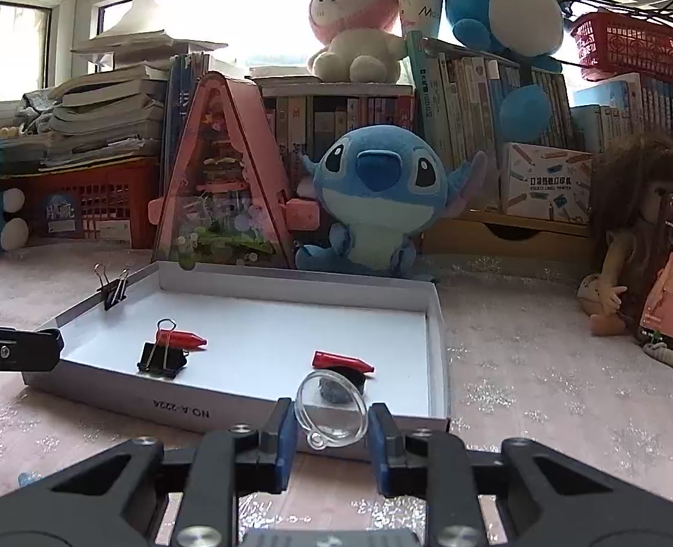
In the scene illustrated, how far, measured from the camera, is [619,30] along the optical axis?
0.48 m

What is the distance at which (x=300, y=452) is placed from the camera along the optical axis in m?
0.24

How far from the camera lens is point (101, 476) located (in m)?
0.07

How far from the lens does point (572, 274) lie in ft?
1.71

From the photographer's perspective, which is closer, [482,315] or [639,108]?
[482,315]

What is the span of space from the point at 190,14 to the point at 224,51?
173mm

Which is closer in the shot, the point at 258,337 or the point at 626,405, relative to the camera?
the point at 626,405

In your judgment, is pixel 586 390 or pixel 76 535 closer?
pixel 76 535

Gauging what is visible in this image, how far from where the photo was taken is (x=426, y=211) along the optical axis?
0.47 metres

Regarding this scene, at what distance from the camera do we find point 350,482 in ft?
0.71

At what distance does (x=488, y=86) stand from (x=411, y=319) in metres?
0.37

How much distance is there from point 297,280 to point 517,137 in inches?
13.75

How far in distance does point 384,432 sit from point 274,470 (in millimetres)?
29

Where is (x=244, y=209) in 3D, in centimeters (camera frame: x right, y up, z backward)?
(-10.5, 7.5, -50.3)

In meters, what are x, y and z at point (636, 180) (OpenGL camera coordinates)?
(0.331, 0.108, -0.405)

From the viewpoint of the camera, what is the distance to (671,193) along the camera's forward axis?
375 mm

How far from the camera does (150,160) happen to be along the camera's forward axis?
592 millimetres

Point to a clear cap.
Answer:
[331,410]
